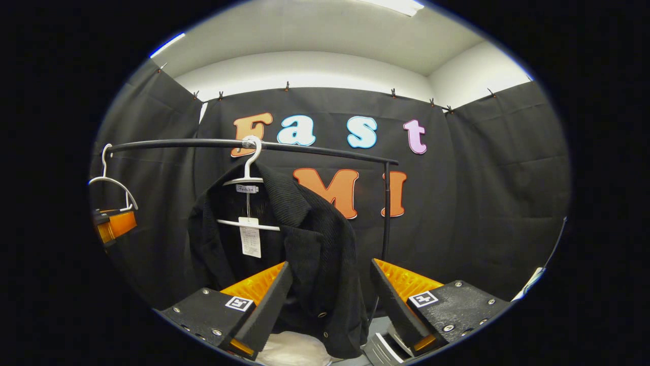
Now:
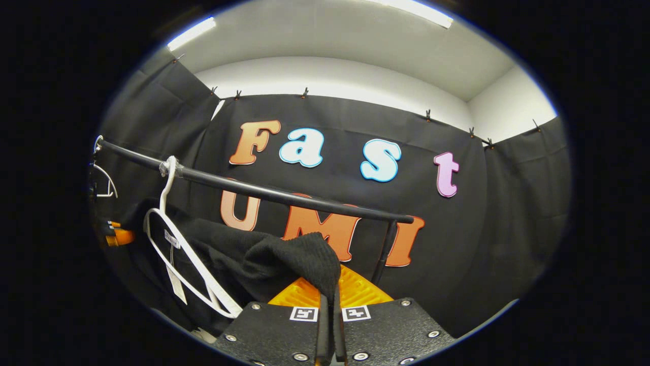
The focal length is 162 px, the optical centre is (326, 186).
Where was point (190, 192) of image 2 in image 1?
[195, 192]
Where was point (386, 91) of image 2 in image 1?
[355, 77]
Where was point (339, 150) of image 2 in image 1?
[328, 128]
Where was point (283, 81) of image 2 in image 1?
[261, 77]
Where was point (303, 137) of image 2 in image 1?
[295, 123]
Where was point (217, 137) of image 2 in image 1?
[210, 137]
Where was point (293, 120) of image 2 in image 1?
[282, 110]
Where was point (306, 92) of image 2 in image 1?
[288, 85]
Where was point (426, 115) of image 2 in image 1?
[392, 93]
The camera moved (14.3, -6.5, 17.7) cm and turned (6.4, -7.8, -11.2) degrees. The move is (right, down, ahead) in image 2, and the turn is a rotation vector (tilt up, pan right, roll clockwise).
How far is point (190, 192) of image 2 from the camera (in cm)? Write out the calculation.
Same point in image 1: (195, 192)
Lens distortion: too large to triangulate
Depth ~ 85.5 cm
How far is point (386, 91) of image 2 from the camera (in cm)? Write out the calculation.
Same point in image 1: (355, 77)
Lens distortion: too large to triangulate
Depth ~ 90.4 cm
